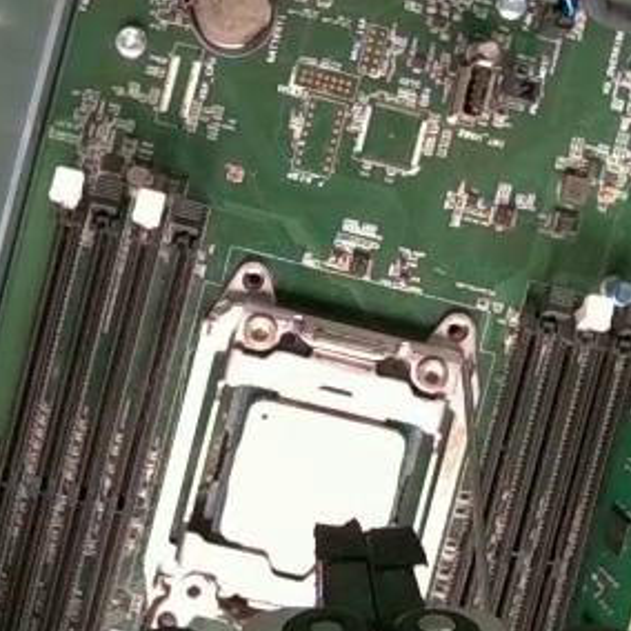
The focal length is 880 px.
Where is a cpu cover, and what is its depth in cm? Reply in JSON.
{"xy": [327, 349], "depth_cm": 22.8}
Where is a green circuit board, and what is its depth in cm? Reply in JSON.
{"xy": [492, 187], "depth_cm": 23.5}
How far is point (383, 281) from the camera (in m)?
0.23
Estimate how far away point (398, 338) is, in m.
0.23
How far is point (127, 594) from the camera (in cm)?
23.2
